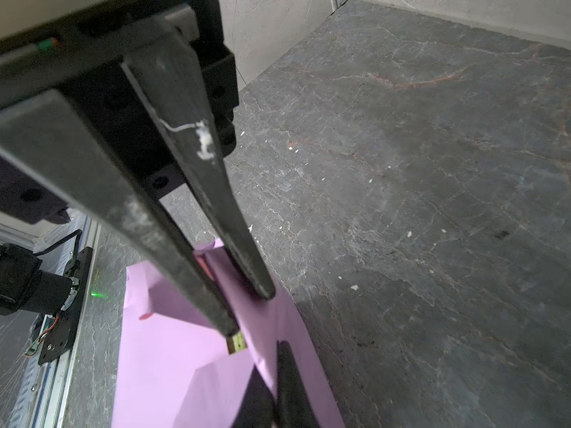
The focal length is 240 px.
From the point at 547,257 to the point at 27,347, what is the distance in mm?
747

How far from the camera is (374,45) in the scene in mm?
391

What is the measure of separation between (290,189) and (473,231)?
195 mm

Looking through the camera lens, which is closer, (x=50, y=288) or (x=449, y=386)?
(x=449, y=386)

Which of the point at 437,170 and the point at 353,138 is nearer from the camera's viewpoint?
the point at 437,170

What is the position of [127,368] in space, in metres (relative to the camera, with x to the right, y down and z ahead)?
(-0.079, 0.073, 0.118)

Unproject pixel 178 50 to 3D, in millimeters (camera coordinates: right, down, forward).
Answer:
(-34, -48, 74)

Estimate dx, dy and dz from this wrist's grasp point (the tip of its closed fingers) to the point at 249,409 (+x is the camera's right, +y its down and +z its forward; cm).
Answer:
(-0.4, -0.4, -3.4)

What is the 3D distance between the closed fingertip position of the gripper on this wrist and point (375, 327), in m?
0.142

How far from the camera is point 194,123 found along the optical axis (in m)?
0.073

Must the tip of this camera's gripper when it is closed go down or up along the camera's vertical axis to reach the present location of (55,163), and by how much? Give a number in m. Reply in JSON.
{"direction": "up", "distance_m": 0.063}

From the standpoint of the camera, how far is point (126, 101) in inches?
3.11

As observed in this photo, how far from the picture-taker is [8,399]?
382mm

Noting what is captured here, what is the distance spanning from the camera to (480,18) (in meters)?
0.327

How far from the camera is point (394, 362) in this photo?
0.619 feet

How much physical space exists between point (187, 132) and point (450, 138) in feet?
0.913

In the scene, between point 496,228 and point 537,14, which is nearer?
point 496,228

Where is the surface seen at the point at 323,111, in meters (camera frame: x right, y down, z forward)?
(0.056, -0.147, 0.370)

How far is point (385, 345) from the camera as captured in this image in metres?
0.196

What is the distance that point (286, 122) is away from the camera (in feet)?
1.311

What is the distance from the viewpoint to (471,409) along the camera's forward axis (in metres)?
0.161

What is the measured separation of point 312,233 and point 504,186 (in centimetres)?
17.6

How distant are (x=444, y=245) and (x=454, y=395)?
0.102 metres

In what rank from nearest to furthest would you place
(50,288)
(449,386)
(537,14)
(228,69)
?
(228,69) < (449,386) < (537,14) < (50,288)

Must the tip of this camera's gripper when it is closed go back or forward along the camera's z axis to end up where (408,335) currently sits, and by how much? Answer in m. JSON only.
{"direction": "forward", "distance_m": 0.099}

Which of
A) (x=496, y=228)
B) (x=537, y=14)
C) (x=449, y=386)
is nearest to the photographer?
(x=449, y=386)

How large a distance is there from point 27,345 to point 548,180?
2.564 feet
